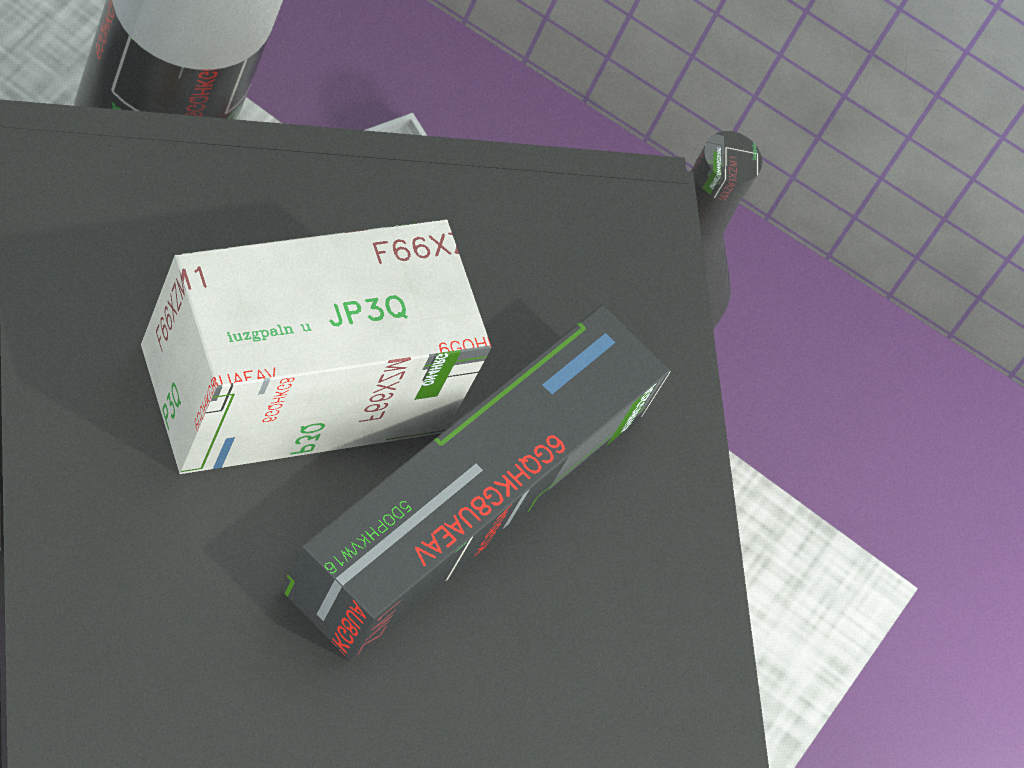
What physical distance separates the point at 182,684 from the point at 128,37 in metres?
0.522

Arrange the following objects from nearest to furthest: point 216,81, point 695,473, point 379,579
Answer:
1. point 379,579
2. point 695,473
3. point 216,81

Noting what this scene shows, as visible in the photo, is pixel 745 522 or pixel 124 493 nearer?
pixel 124 493

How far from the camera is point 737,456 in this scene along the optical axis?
2038 millimetres

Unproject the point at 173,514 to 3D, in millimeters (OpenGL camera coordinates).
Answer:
(-141, -54, -1491)

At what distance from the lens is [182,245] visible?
155.7 centimetres

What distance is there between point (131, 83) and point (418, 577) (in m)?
0.524

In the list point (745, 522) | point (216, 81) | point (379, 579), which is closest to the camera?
point (379, 579)

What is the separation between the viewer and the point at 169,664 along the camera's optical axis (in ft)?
4.780

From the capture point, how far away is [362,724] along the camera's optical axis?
146.8 cm

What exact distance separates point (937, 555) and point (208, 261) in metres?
0.700

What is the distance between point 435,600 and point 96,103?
0.530 m

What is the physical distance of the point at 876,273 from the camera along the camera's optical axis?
92.20 inches

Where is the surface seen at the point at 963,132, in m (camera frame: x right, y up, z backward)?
(0.278, 0.155, -2.206)

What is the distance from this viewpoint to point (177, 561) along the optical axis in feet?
4.859

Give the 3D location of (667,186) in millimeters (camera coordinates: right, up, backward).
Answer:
(72, 91, -1646)

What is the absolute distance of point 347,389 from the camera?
147.8cm

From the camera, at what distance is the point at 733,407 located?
2054 millimetres

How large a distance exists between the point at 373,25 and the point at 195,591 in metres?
0.708

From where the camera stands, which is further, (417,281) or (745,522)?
(745,522)

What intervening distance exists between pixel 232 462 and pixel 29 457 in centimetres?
8.5

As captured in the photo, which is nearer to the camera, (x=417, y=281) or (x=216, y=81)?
(x=417, y=281)

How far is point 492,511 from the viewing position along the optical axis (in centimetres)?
148.5
